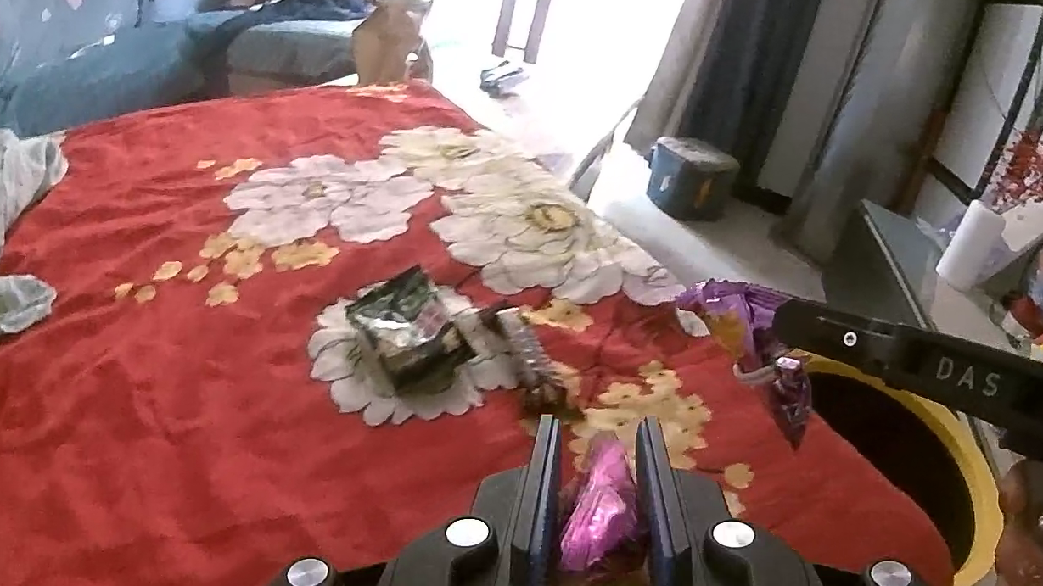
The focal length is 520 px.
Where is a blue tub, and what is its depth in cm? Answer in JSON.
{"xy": [693, 177], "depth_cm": 184.4}
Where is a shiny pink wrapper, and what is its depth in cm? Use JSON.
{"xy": [600, 512], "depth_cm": 9.2}
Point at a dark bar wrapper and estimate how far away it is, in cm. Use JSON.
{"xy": [532, 355], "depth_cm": 25.7}
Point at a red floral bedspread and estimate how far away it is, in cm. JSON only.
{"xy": [180, 470], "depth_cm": 15.7}
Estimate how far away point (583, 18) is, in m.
2.53
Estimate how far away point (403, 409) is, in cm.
22.3
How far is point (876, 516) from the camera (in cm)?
23.0
